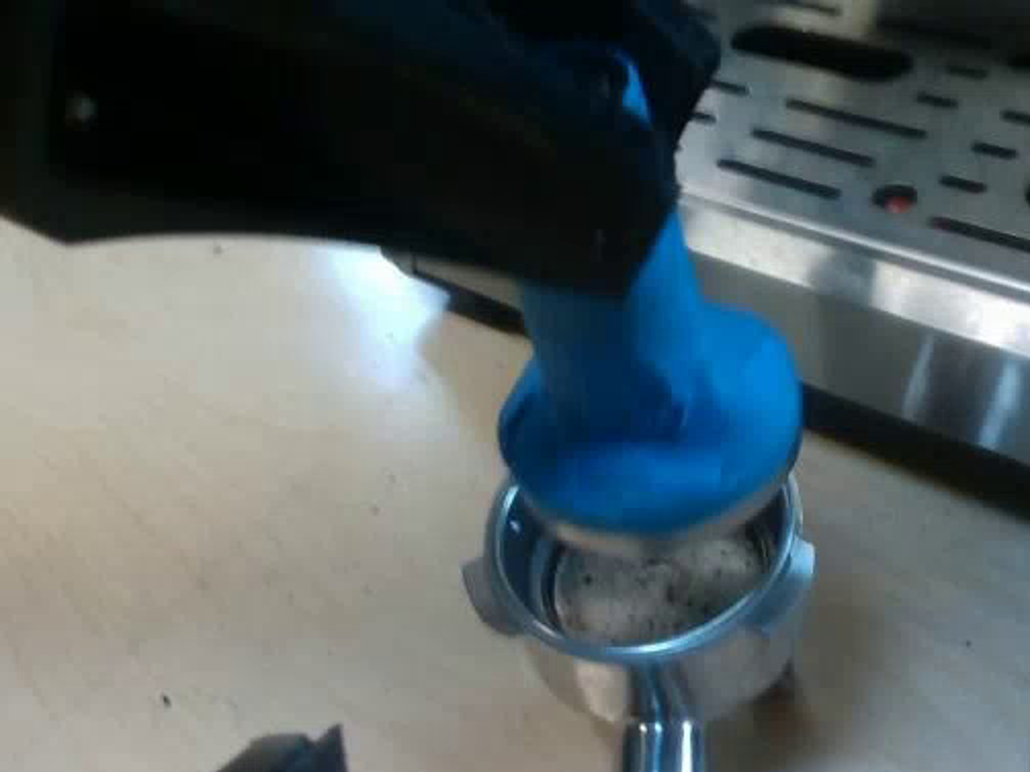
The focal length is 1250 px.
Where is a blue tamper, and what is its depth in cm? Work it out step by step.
Location: (656, 408)
Endpoints: (509, 466), (776, 332)
Apparent size = √((776 - 509)² + (466 - 332)²) = 299 px
True size ≈ 4.9 cm
Depth = focal length · true size / apparent size = 1250 · 4.9 / 299 = 20.5 cm
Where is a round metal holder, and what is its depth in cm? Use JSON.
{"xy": [646, 615], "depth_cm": 22.8}
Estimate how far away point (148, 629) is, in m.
0.319
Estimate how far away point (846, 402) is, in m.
0.306
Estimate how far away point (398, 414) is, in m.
0.362
